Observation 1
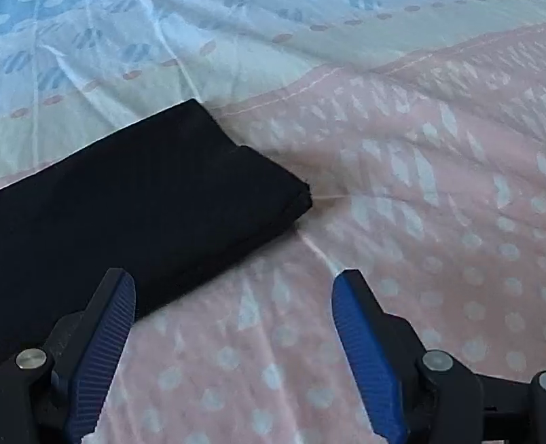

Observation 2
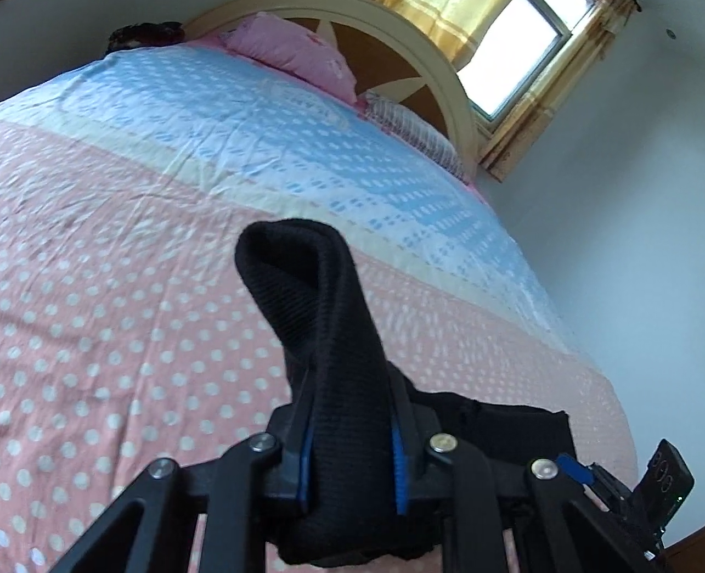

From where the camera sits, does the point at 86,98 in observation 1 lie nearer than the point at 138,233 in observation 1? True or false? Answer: False.
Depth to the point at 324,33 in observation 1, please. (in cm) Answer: 30.9
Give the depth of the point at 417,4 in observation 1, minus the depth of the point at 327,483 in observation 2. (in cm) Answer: 27.3
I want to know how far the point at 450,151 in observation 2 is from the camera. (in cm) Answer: 158.5
